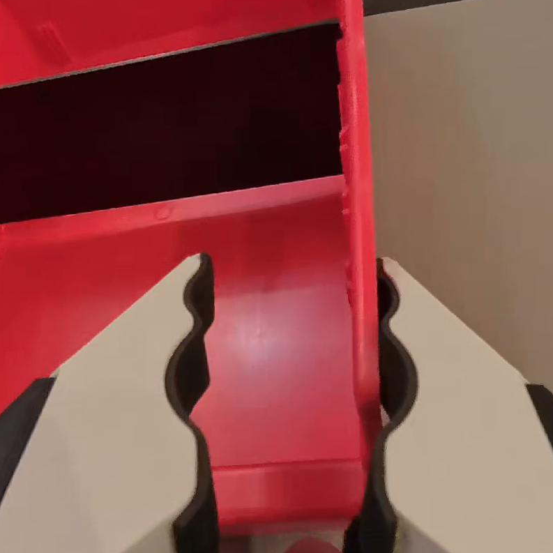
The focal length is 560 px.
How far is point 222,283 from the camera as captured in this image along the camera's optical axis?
24.6 centimetres

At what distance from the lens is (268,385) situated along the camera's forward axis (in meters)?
0.215

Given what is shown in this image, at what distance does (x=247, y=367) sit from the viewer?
0.728 feet

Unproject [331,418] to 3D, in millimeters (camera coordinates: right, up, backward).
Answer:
(20, -53, -202)

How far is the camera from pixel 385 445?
7.9 cm

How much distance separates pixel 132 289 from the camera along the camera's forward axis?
0.257m

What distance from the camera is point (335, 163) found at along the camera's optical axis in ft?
0.795

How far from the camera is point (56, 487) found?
7.2cm

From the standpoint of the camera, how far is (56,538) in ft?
0.216

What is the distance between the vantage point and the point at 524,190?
234 mm
